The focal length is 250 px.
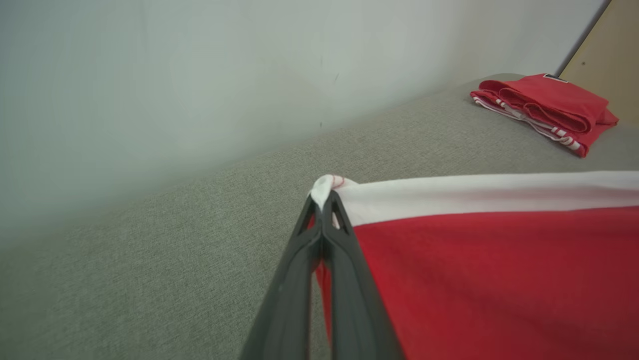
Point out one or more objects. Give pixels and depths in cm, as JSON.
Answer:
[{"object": "pale wall", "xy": [150, 75], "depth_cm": 26.1}]

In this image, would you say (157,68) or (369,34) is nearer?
(157,68)

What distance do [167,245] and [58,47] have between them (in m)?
0.207

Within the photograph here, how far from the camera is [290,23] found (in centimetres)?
31.2

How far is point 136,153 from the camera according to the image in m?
0.302

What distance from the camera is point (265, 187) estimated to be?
0.834ft

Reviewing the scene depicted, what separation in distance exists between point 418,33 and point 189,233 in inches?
19.63

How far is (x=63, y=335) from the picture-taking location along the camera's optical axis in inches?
5.74

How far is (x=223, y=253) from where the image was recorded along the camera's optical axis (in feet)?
0.634

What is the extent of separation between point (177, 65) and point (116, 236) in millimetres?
189

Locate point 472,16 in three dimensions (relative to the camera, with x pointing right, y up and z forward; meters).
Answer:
(0.337, 0.341, 0.508)

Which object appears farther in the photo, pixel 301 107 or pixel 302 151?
pixel 301 107

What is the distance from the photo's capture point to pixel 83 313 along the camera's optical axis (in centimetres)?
15.6

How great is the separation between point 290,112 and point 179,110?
163mm

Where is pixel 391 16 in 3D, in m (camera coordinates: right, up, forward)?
(0.123, 0.259, 0.393)

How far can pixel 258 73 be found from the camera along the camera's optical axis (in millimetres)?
328

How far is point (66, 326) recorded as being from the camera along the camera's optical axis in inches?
5.89

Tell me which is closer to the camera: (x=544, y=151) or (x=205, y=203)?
(x=205, y=203)
